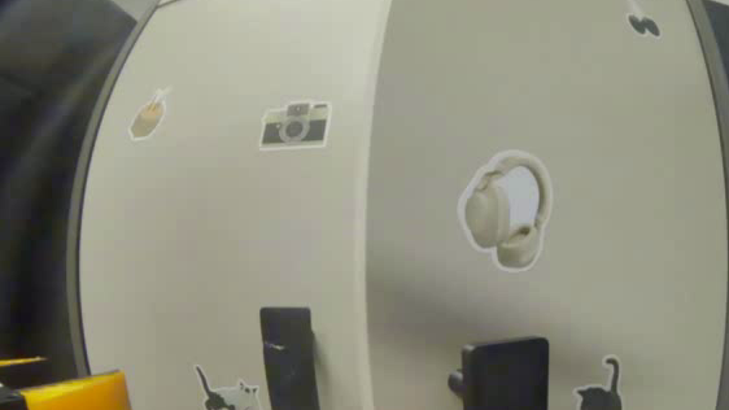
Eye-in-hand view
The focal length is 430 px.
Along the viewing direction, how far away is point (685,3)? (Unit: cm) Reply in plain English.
From where the picture was taken, point (685,3) is about 25.4 centimetres away.
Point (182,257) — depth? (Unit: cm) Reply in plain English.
The camera is separated from point (182,257) by 28.0 centimetres.
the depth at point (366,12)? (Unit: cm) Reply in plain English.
Relative to the camera, point (366,12) sits at a depth of 29.8 centimetres.
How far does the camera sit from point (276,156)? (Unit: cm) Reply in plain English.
The camera depth at point (276,156) is 28.0 centimetres.
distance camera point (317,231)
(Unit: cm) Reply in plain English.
From the lens, point (317,231) is about 26.2 centimetres away.
